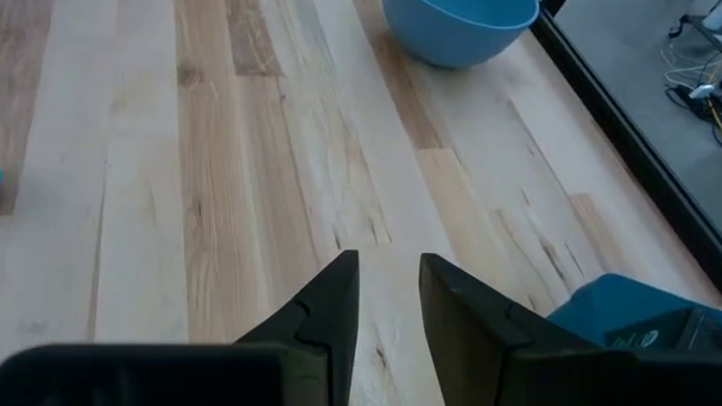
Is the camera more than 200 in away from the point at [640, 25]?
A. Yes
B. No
B

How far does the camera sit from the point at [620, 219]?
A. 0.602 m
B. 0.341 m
B

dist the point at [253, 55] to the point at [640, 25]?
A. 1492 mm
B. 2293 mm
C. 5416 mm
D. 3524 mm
D

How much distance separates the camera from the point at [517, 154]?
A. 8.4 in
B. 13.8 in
B

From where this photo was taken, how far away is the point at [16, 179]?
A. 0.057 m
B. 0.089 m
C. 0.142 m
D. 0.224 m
D

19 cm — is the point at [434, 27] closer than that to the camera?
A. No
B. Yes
A

